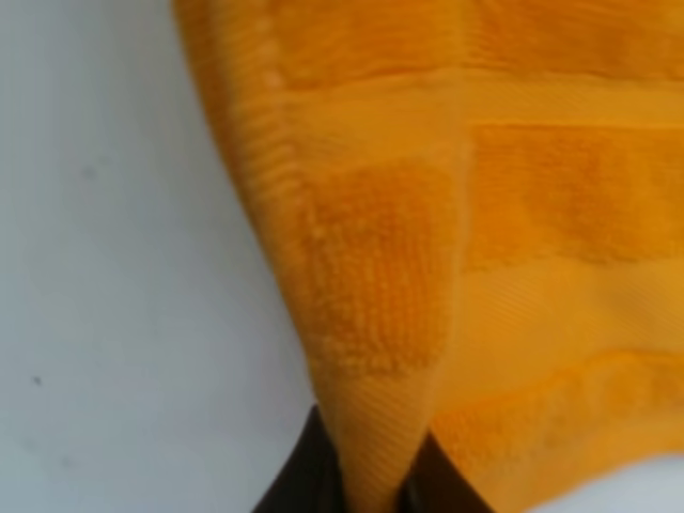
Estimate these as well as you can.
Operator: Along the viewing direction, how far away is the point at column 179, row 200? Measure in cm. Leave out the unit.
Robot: 15.6
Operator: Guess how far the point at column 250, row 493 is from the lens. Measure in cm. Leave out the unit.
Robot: 19.9
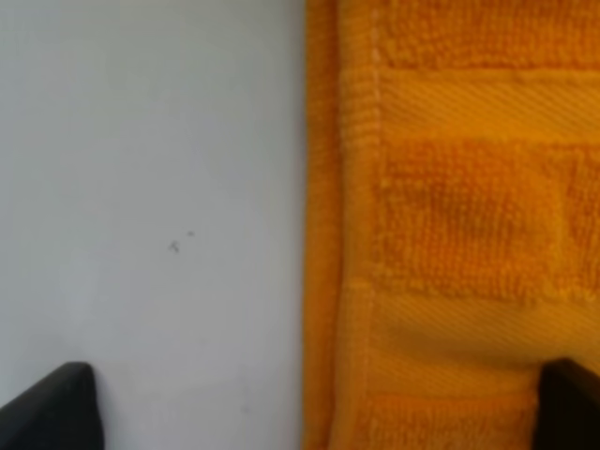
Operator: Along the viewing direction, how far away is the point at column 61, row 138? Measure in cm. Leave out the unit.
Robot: 10.7
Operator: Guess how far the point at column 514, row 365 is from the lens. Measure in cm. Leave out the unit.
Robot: 12.1
